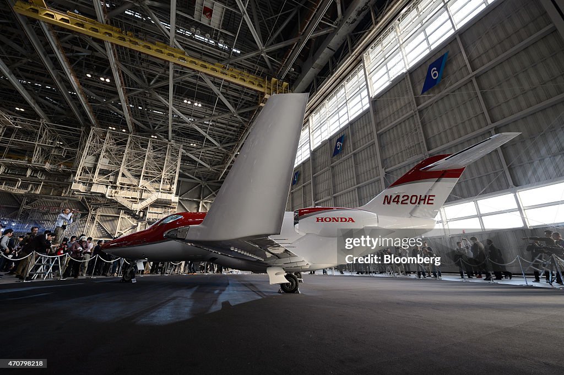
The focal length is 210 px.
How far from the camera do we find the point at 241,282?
7969mm

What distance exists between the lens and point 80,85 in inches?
555

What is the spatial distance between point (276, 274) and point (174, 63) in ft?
47.3

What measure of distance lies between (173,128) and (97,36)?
27.8 feet

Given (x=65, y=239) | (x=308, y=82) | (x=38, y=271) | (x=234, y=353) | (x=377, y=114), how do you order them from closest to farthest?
(x=234, y=353)
(x=38, y=271)
(x=65, y=239)
(x=377, y=114)
(x=308, y=82)

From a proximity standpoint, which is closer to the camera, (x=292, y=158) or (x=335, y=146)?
(x=292, y=158)

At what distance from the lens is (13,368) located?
1.24m

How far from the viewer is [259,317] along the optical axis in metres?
2.58

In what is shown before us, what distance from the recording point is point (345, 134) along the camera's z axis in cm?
1828

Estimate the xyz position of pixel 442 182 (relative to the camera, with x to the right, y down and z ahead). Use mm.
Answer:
(4427, -137, 5910)

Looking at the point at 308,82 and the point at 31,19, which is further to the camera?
the point at 308,82

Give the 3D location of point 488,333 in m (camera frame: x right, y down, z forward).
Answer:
(1.87, 1.33, 1.93)

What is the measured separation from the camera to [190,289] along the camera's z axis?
531 centimetres

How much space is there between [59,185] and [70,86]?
32.9 ft

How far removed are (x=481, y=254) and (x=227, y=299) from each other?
966 centimetres

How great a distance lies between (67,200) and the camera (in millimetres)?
22234

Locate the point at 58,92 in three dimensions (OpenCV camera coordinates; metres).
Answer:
(-16.90, -7.19, 16.12)

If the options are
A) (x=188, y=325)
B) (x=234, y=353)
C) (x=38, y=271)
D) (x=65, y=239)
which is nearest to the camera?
(x=234, y=353)

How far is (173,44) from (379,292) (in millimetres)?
15766

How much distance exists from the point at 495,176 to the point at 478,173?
2.20ft

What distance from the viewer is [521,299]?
3.83 m

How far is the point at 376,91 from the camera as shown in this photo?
15992 millimetres

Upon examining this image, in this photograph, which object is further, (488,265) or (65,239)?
(65,239)
